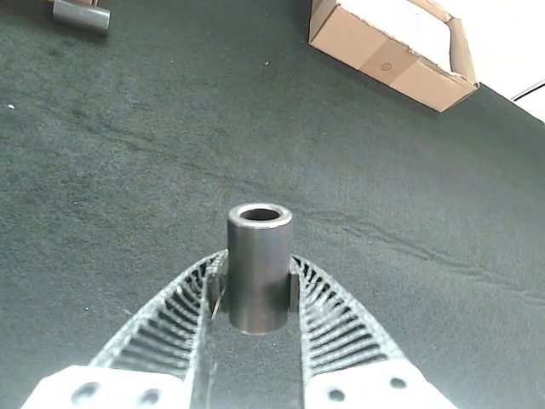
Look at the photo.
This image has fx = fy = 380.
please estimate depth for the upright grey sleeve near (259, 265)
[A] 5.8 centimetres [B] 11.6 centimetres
[B]
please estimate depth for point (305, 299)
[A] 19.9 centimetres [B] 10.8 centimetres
[B]
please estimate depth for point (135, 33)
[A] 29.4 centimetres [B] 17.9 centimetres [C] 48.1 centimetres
[A]
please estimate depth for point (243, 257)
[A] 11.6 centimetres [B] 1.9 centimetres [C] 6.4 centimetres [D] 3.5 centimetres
[A]
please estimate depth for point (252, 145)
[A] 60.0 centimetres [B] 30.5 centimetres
[B]
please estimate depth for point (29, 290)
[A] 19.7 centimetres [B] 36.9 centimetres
[A]
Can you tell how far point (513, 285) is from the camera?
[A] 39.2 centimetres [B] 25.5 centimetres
[A]
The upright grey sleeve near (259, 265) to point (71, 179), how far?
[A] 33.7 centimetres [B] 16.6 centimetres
[B]
